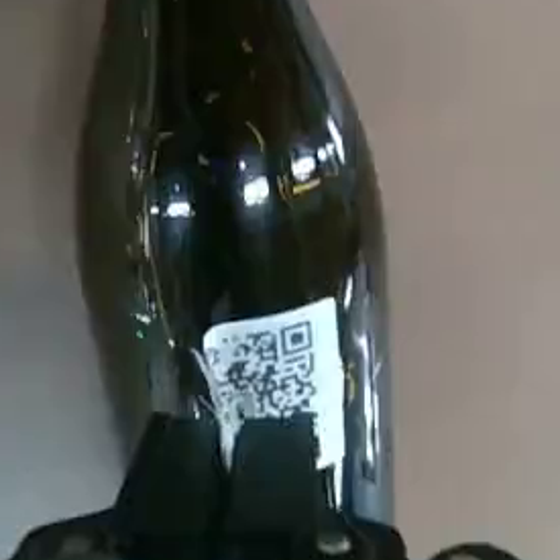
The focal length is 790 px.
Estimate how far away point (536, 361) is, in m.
0.35
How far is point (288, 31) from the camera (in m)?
0.19
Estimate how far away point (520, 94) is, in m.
0.29
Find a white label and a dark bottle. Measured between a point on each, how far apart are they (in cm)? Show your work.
White label: at (273, 363), depth ≈ 19.2 cm
Dark bottle: at (229, 204), depth ≈ 18.8 cm
Difference in the image plane ≈ 4.0 cm
Depth difference = 19.2 - 18.8 = 0.4 cm
Straight-line distance = √(difference in the image plane² + depth difference²) = √(4.0² + 0.4²) = 4.0 cm
